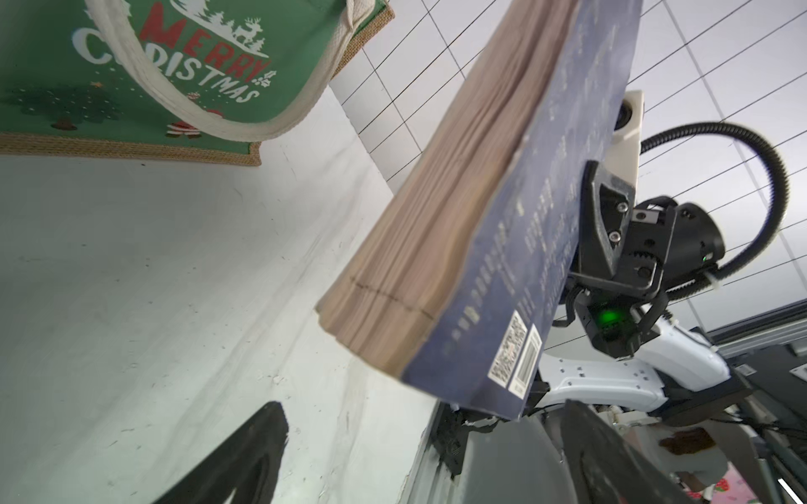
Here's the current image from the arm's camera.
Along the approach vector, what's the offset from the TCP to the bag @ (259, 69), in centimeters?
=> 20
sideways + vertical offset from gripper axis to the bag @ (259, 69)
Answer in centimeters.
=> left 12; up 11
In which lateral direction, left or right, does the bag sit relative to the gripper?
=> left
